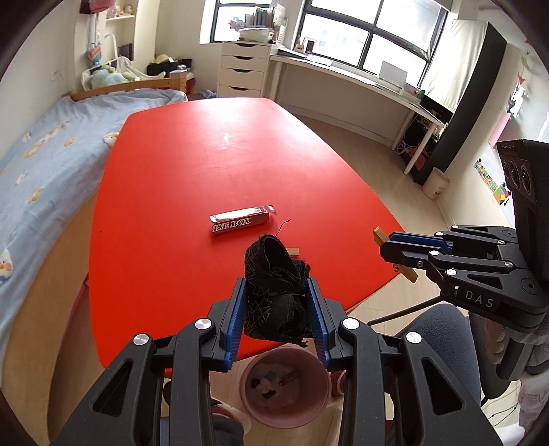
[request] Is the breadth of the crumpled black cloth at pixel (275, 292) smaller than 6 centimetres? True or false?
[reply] true
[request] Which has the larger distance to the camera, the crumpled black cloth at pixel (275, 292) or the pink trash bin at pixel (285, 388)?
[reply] the pink trash bin
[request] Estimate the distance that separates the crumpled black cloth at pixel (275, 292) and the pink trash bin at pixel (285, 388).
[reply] 60.4 centimetres
